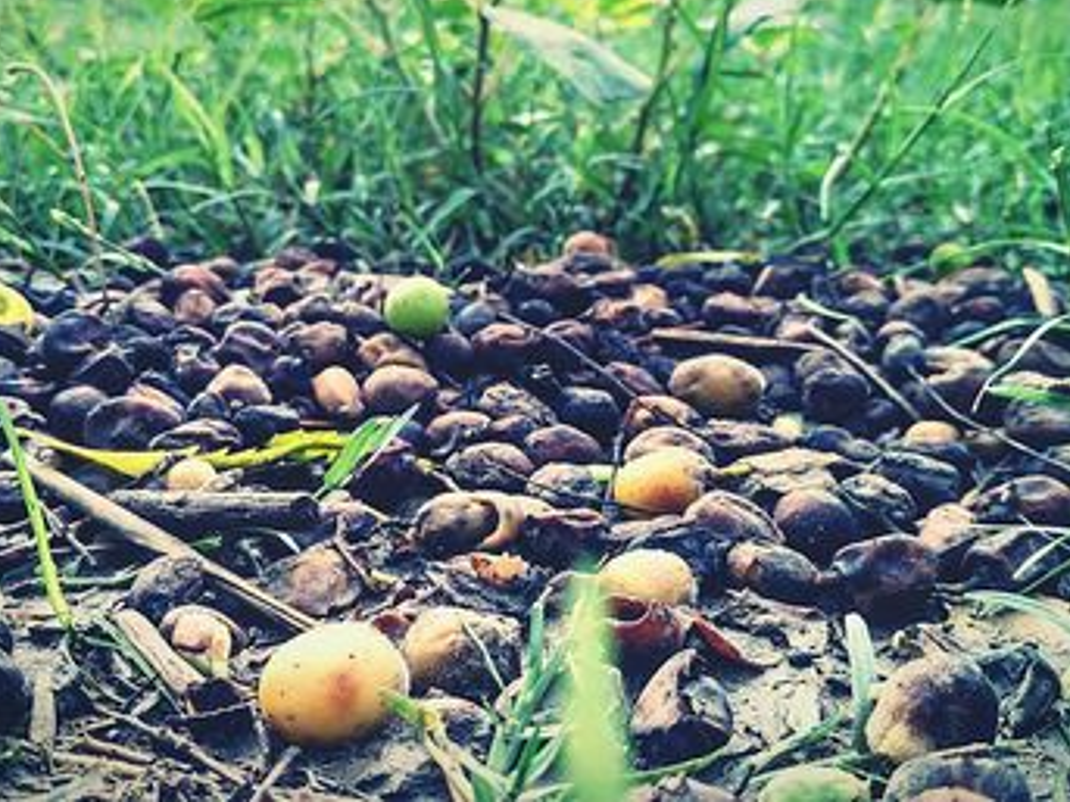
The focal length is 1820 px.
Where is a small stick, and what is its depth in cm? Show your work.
Location: (166, 544)
Opposite edges: (32, 469), (313, 625)
Size in the image = sqrt((313 - 32)^2 + (625 - 469)^2) = 321 px
Real size ≈ 4.8 cm
Depth = focal length * real size / size in the image = 1820 * 4.8 / 321 = 27.2 cm
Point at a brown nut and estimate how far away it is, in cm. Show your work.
Location: (931, 709)
Opposite edges: (865, 731), (993, 688)
Size in the image = sqrt((993 - 865)^2 + (731 - 688)^2) = 135 px
Real size ≈ 1.7 cm
Depth = focal length * real size / size in the image = 1820 * 1.7 / 135 = 22.9 cm
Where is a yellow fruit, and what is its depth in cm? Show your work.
Location: (332, 684)
Opposite edges: (263, 713), (400, 656)
Size in the image = sqrt((400 - 263)^2 + (713 - 656)^2) = 148 px
Real size ≈ 1.9 cm
Depth = focal length * real size / size in the image = 1820 * 1.9 / 148 = 23.4 cm
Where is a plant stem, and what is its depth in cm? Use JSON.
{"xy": [644, 120], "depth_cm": 42.8}
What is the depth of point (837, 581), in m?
0.269
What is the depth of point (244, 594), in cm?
25.6
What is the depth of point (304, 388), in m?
0.320
